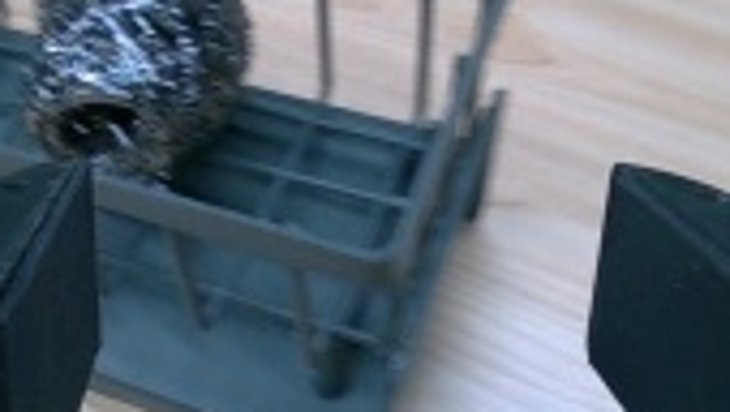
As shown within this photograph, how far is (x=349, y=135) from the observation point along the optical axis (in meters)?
0.262

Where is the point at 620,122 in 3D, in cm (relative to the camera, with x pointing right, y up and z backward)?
(8.3, 2.8, -31.6)

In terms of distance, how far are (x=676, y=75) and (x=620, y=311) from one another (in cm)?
25.0

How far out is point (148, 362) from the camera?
0.244 metres

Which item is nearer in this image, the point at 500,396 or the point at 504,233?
the point at 500,396

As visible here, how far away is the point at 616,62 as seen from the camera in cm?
33.4

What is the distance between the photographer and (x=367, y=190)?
0.815ft

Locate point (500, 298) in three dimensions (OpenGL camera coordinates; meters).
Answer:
(0.038, -0.027, -0.275)

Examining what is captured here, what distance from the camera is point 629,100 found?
323mm

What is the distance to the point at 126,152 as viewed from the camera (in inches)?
8.30

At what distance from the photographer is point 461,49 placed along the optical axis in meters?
0.339

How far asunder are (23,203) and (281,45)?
10.32 inches

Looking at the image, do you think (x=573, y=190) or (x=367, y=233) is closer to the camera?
(x=367, y=233)

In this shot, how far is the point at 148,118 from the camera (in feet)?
0.679

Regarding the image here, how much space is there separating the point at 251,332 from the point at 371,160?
57 mm

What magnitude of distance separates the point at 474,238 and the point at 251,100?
79 mm

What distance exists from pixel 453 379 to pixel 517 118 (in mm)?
101

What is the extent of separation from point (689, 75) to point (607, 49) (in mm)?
28

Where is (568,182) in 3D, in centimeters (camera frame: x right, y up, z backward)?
(6.3, 0.7, -30.2)

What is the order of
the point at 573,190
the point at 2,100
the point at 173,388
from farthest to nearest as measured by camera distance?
the point at 573,190, the point at 2,100, the point at 173,388

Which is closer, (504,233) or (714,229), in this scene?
(714,229)

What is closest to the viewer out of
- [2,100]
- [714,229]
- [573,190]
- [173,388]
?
[714,229]

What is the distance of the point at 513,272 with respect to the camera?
280 mm
